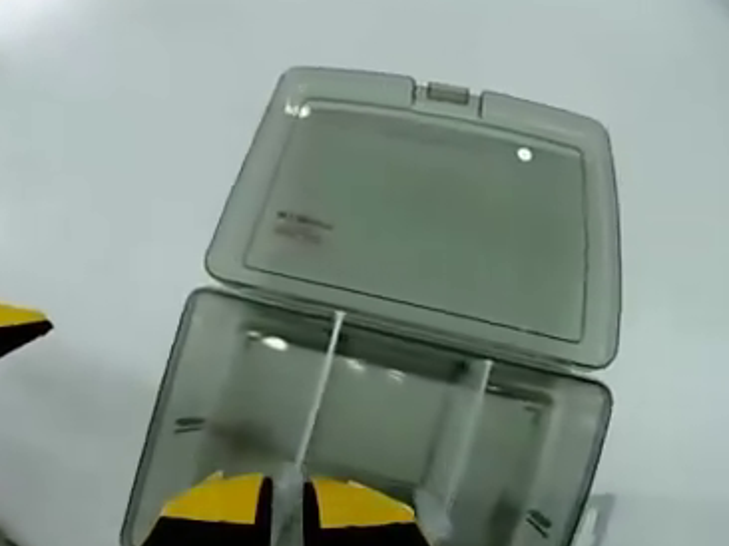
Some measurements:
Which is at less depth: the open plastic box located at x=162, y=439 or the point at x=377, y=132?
open plastic box located at x=162, y=439
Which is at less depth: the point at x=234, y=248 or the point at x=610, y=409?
point at x=610, y=409
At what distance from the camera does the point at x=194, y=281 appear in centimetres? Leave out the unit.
19.5
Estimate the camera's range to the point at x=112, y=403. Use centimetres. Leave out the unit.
17.9
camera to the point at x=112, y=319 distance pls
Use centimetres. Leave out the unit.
19.3
